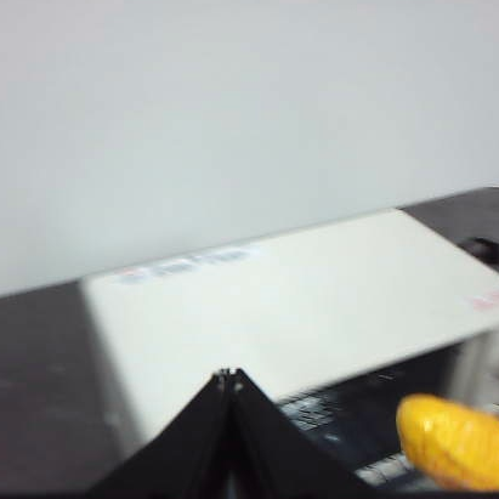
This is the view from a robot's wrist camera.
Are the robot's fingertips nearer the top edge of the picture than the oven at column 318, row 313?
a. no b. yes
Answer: a
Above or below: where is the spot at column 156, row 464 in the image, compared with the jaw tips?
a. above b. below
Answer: b
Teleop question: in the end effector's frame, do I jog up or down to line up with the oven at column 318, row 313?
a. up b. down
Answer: b
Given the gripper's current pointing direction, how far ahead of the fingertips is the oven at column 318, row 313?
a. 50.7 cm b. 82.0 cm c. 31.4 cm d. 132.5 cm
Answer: c
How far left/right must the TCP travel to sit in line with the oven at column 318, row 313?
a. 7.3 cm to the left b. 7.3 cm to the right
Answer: b
